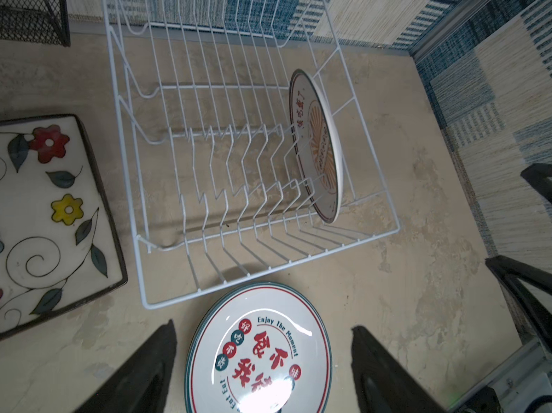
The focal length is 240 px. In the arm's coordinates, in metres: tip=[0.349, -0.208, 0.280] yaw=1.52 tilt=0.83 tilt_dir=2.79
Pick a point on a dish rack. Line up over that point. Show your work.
Dish rack: at (209, 143)
Going straight down, the gripper lands at: (199, 304)
Gap right in the picture ≈ -0.004 m
Gap up in the picture ≈ 0.231 m
Picture right, in the arm's axes = (cos(yaw), sin(yaw)) = (cos(1.52), sin(1.52)) = (0.051, 0.999)
Picture up, in the arm's axes = (-sin(yaw), cos(yaw)) = (-0.999, 0.051)
Move = gap right × picture right + gap up × picture up = -0.004 × (0.051, 0.999) + 0.231 × (-0.999, 0.051) = (-0.231, 0.008) m
Target = tip + move = (0.349, -0.208) + (-0.231, 0.008) = (0.118, -0.200) m
Distance to move = √((-0.231)² + 0.008²) = 0.231 m
Lined up before the move (within 0.02 m)? 0.231 ≥ 0.02, so no
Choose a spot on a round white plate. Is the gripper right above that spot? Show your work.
Round white plate: at (258, 360)
Going straight down, the gripper lands at: (199, 304)
Gap right in the picture ≈ 0.083 m
Gap up in the picture ≈ -0.070 m
Picture right, in the arm's axes = (cos(yaw), sin(yaw)) = (cos(1.52), sin(1.52)) = (0.051, 0.999)
Picture up, in the arm's axes = (-sin(yaw), cos(yaw)) = (-0.999, 0.051)
Move = gap right × picture right + gap up × picture up = 0.083 × (0.051, 0.999) + (-0.070) × (-0.999, 0.051) = (0.074, 0.079) m
Target = tip + move = (0.349, -0.208) + (0.074, 0.079) = (0.423, -0.129) m
Distance to move = √(0.074² + 0.079²) = 0.108 m
Lined up (within 0.02 m)? 0.108 ≥ 0.02, so no
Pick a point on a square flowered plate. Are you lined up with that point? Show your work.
Square flowered plate: at (29, 255)
Going straight down, the gripper lands at: (199, 304)
Gap right in the picture ≈ -0.186 m
Gap up in the picture ≈ 0.052 m
Picture right, in the arm's axes = (cos(yaw), sin(yaw)) = (cos(1.52), sin(1.52)) = (0.051, 0.999)
Picture up, in the arm's axes = (-sin(yaw), cos(yaw)) = (-0.999, 0.051)
Move = gap right × picture right + gap up × picture up = -0.186 × (0.051, 0.999) + 0.052 × (-0.999, 0.051) = (-0.061, -0.183) m
Target = tip + move = (0.349, -0.208) + (-0.061, -0.183) = (0.288, -0.391) m
Distance to move = √((-0.061)² + (-0.183)²) = 0.193 m
Lined up (within 0.02 m)? 0.193 ≥ 0.02, so no
